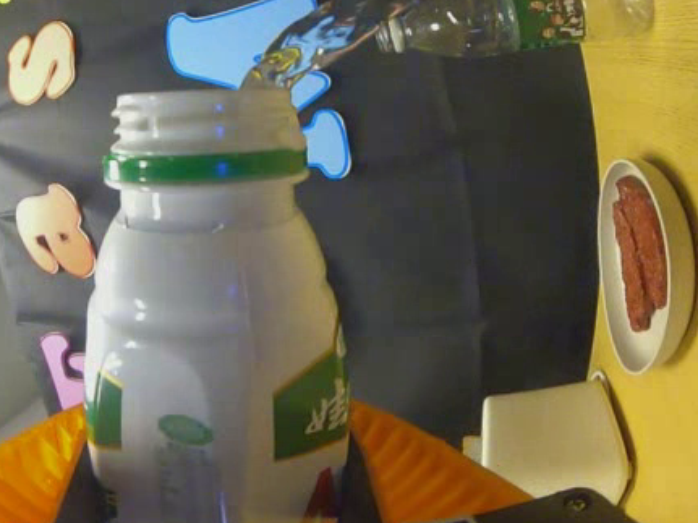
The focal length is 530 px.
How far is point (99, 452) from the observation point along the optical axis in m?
0.097

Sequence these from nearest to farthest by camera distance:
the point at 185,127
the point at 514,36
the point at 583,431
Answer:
1. the point at 185,127
2. the point at 514,36
3. the point at 583,431

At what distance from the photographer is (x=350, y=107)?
758 mm

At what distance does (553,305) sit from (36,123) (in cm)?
107.6

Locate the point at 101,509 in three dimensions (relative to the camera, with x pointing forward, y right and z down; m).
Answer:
(0.103, -0.053, 0.070)

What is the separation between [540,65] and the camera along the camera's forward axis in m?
0.667

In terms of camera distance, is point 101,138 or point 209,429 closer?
point 209,429

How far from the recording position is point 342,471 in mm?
116

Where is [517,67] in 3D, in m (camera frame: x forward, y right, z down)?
(0.676, 0.250, -0.297)

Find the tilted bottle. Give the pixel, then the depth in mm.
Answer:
(212,365), 88 mm

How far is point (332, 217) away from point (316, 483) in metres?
0.735

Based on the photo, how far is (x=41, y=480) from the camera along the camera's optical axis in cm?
8.9

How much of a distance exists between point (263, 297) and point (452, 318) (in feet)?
2.549

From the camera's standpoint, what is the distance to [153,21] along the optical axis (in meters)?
0.810

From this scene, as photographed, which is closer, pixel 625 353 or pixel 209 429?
pixel 209 429

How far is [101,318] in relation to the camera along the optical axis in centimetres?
9.1

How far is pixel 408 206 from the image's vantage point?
79.2 centimetres

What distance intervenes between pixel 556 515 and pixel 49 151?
1.153 metres
